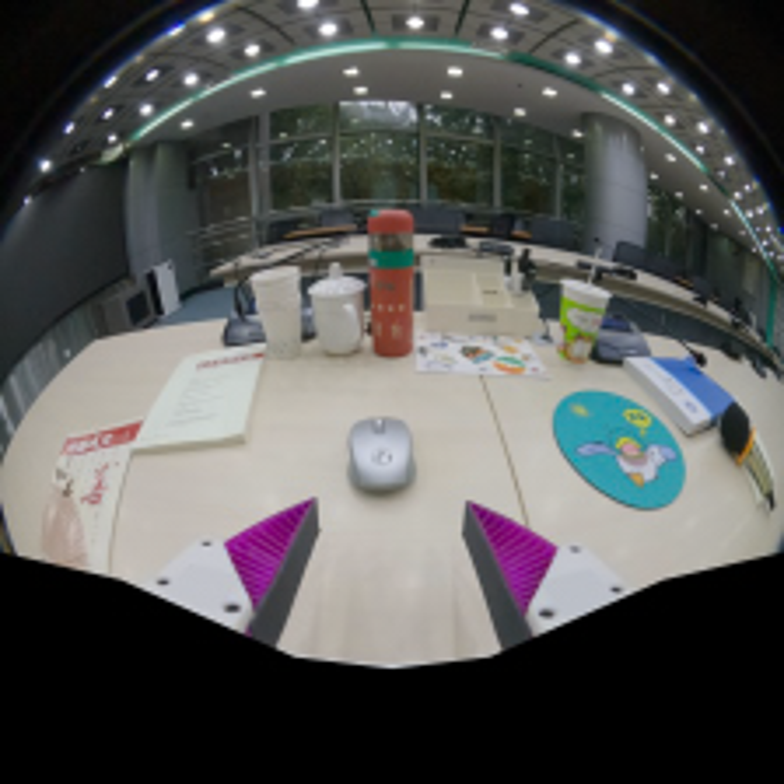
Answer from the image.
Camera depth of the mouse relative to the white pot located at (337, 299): closer.
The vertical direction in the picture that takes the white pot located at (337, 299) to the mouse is down.
